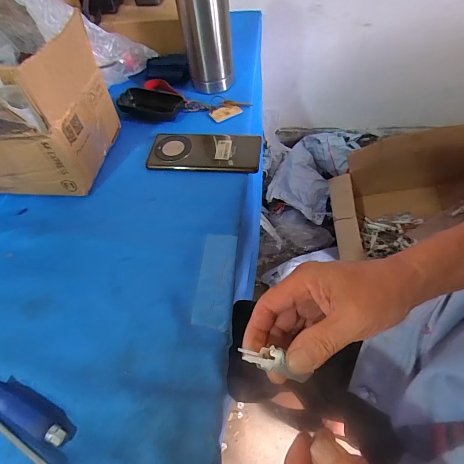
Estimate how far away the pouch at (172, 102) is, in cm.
52.6
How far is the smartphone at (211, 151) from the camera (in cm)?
46.3
